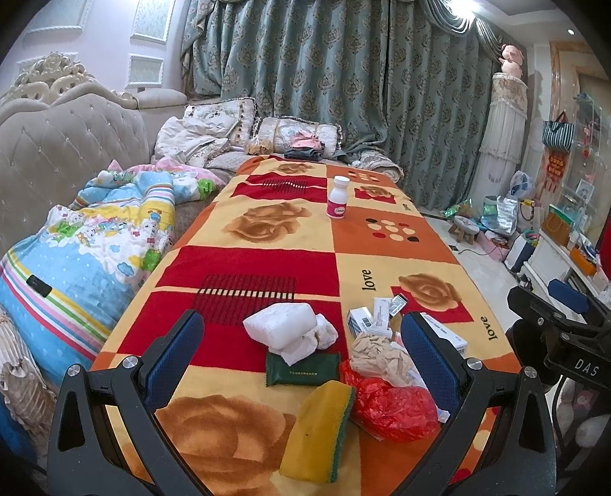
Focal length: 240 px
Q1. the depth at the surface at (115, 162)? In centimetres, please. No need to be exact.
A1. roughly 89 centimetres

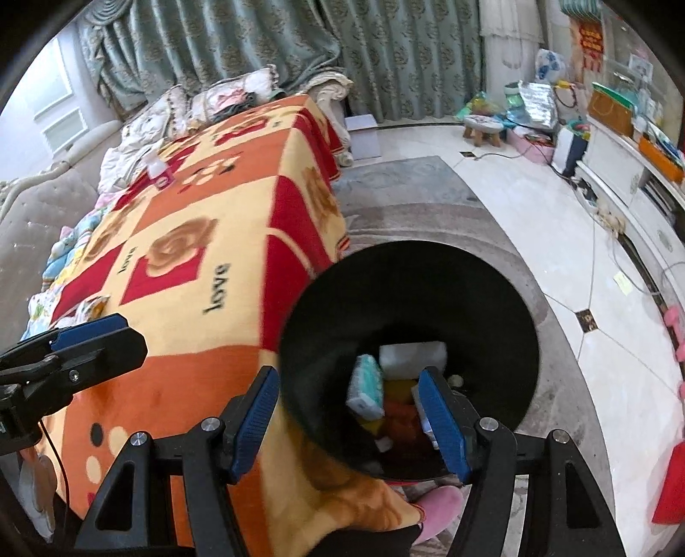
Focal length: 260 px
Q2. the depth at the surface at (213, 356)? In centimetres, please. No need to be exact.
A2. roughly 19 centimetres

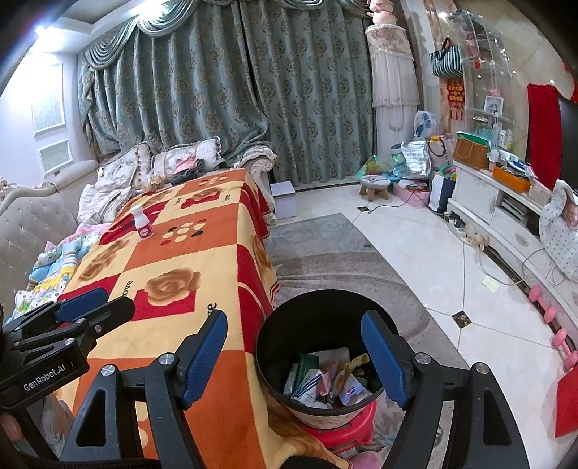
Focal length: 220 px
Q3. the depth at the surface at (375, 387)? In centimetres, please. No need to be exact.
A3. roughly 35 centimetres

